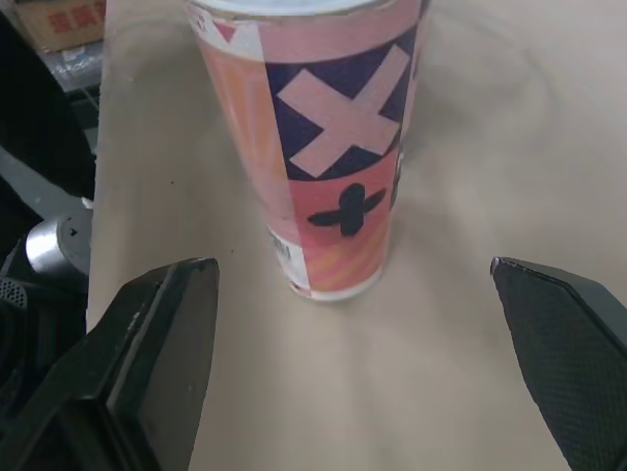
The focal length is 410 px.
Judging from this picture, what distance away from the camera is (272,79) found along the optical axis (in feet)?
0.31

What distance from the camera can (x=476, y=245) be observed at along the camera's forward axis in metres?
0.21

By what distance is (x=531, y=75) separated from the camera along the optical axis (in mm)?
267

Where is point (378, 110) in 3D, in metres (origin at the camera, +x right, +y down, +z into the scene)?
(0.017, -0.032, 0.105)

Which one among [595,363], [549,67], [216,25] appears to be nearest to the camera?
[595,363]

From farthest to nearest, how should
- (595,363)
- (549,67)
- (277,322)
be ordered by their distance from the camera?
(549,67) → (277,322) → (595,363)

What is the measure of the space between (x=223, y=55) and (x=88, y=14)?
4.029ft

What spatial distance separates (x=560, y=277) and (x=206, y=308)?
0.236 feet

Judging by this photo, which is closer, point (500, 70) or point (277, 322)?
point (277, 322)

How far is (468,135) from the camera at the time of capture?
248 mm

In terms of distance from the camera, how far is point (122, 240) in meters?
0.24

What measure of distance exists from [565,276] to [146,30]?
0.37 m

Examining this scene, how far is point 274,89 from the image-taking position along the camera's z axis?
0.10 meters

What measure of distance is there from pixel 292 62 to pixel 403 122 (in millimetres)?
43

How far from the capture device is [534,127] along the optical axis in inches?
9.68

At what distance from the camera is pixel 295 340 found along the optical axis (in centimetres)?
19.8

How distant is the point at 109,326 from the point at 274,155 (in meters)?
0.07

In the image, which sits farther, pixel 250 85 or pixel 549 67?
pixel 549 67

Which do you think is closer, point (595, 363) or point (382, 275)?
point (595, 363)

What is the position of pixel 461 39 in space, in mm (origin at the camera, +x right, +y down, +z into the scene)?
(107, -142, 291)

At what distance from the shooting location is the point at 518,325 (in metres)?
0.09

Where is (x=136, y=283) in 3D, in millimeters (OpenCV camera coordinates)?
(-33, 9, 75)

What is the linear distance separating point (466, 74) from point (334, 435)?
23.9 cm
